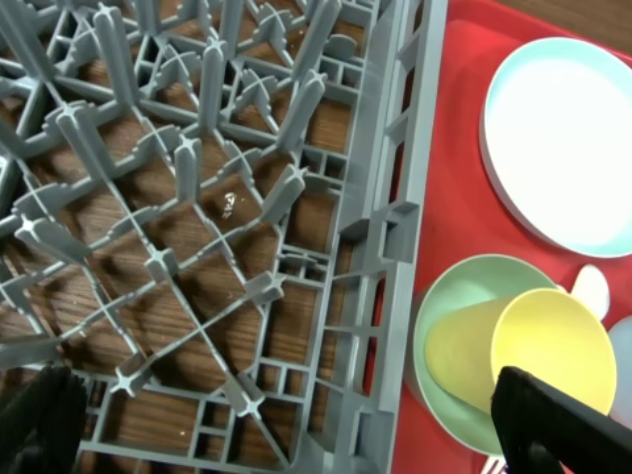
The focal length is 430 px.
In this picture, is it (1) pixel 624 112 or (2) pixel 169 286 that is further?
(1) pixel 624 112

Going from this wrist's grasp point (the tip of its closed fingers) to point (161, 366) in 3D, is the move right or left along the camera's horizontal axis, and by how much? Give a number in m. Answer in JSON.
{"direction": "left", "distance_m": 0.085}

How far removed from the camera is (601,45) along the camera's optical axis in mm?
403

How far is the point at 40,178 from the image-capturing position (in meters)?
0.253

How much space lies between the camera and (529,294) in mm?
231

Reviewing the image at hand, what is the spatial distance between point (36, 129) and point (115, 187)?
6.0cm

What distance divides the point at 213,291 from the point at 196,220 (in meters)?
0.047

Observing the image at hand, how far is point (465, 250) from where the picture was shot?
32.3cm

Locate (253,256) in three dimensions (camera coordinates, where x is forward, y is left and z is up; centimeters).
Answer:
(27.9, 4.2, -1.3)

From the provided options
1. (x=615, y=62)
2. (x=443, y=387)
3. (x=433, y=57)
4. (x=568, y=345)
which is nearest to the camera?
(x=433, y=57)

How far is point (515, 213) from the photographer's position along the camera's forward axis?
1.074ft

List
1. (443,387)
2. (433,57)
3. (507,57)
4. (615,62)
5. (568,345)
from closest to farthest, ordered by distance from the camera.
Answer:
1. (433,57)
2. (568,345)
3. (443,387)
4. (507,57)
5. (615,62)

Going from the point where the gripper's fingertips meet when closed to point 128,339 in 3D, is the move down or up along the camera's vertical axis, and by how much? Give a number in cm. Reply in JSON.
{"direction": "down", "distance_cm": 2.4}

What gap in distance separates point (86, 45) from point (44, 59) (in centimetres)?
3.0

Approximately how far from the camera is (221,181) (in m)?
0.272

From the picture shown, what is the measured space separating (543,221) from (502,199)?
4.2cm

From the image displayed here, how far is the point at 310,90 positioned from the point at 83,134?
0.363 ft

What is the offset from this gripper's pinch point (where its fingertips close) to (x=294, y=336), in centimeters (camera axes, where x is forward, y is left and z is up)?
(18.0, 0.7, -3.0)

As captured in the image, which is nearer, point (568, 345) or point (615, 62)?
point (568, 345)

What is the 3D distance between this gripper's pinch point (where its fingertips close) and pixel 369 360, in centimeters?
14.0

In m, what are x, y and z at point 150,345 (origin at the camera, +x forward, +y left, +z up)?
(0.249, 0.099, -0.065)

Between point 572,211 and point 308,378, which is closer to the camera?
point 308,378

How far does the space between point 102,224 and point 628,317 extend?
0.394 m

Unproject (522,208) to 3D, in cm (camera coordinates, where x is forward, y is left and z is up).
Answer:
(32.2, -15.0, 2.1)

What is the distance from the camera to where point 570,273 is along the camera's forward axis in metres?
0.345

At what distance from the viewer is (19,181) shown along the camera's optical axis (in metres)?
0.244

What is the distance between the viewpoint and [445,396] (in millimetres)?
289
